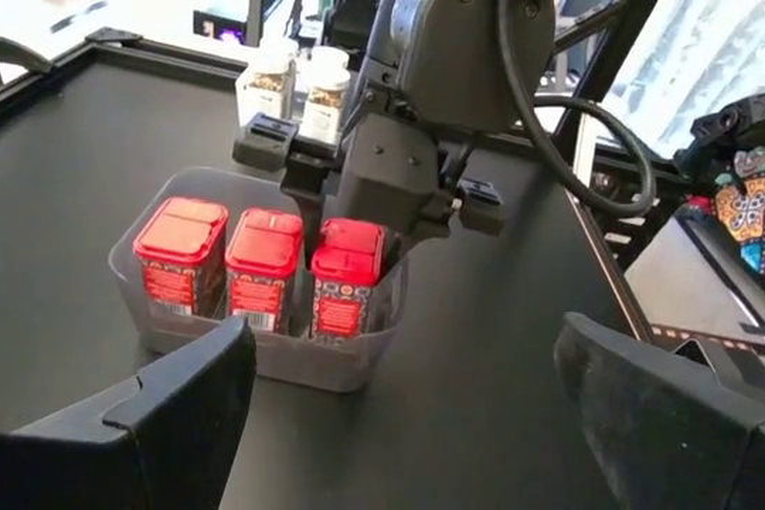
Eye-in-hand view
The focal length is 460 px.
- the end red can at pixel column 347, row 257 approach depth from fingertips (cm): 21.6
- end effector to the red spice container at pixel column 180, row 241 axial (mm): 196
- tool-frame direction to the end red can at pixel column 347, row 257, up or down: down
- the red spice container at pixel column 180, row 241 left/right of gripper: left
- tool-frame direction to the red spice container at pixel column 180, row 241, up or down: down
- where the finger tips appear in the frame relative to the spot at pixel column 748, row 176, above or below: below
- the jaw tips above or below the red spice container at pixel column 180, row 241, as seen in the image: below
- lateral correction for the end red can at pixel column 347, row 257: left
